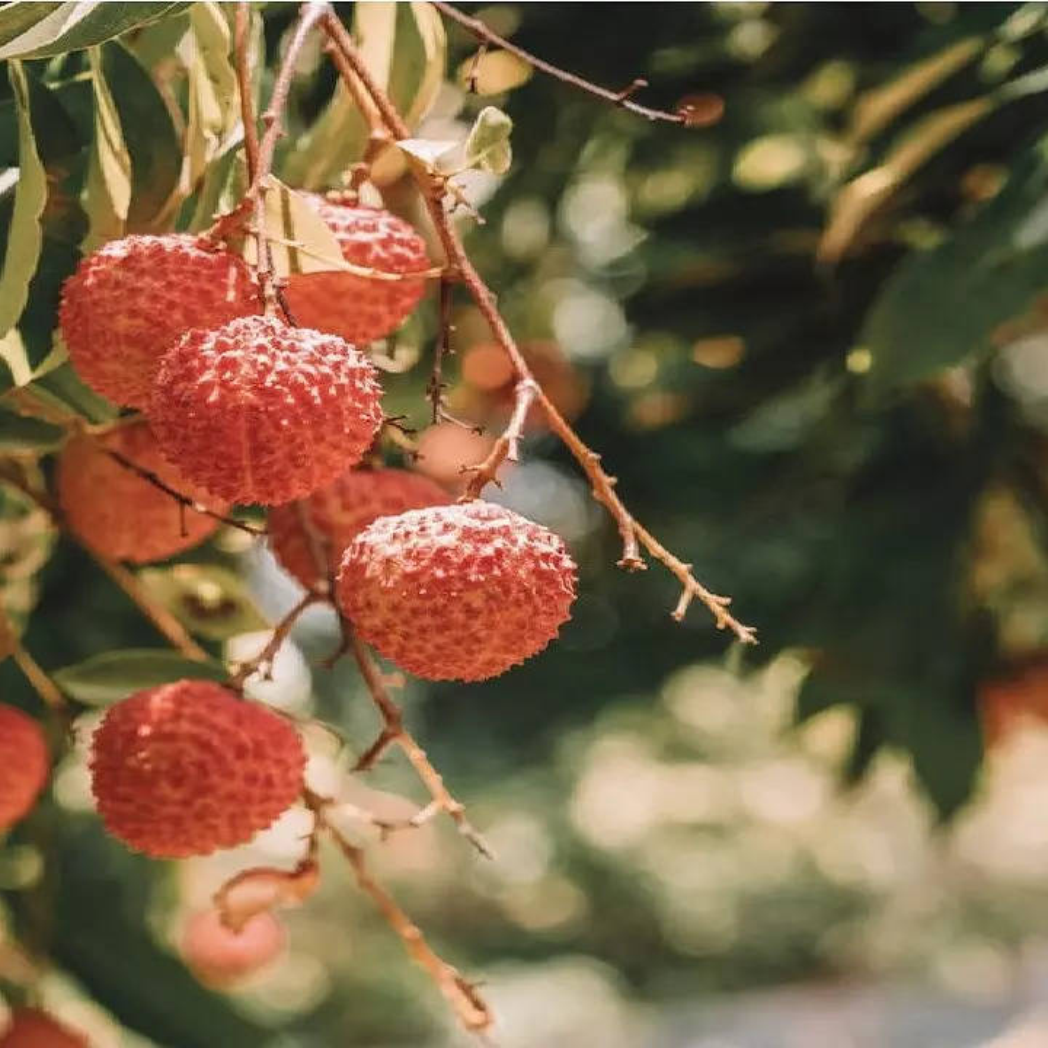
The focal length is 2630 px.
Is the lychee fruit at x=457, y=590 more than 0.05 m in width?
No
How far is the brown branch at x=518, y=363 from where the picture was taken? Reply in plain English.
0.37 m.
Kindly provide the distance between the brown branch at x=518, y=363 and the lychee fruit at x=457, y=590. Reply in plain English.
Somewhere around 0.03 m.
